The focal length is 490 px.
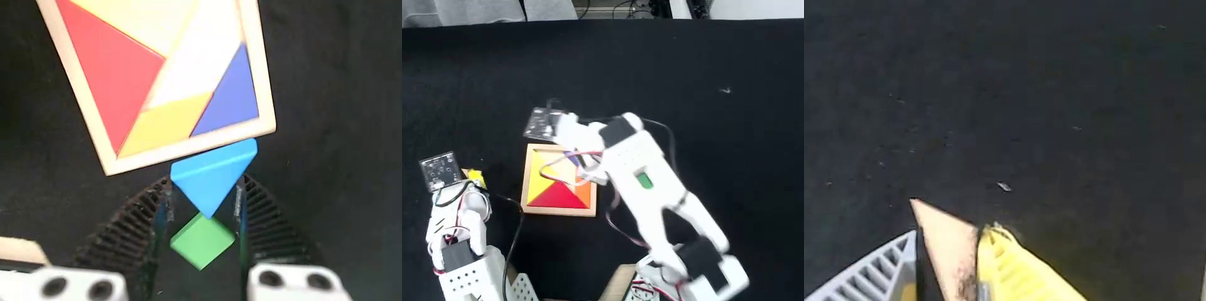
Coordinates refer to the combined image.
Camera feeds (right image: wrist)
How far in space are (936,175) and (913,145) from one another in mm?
16

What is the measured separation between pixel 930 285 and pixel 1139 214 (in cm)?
8.0

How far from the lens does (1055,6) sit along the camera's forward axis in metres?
0.233

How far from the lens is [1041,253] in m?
0.176

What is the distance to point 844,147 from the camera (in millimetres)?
189

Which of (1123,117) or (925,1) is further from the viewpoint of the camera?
(925,1)

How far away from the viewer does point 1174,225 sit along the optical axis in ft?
0.608

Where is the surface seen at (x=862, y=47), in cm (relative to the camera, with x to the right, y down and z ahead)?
(-6.3, -4.6, 21.4)

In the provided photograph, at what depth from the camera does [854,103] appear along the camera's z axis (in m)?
0.200

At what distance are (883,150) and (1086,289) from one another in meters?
0.091

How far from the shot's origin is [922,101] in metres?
0.203

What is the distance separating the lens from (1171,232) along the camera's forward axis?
184 mm

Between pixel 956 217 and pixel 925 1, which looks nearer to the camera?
pixel 956 217

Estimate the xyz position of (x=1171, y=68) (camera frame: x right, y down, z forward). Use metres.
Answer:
(0.070, -0.035, 0.220)

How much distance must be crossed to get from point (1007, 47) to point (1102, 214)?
0.276 ft

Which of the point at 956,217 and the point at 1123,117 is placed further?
the point at 1123,117

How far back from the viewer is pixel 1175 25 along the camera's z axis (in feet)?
0.759

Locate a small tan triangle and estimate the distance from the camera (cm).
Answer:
(950, 272), 16.5 cm
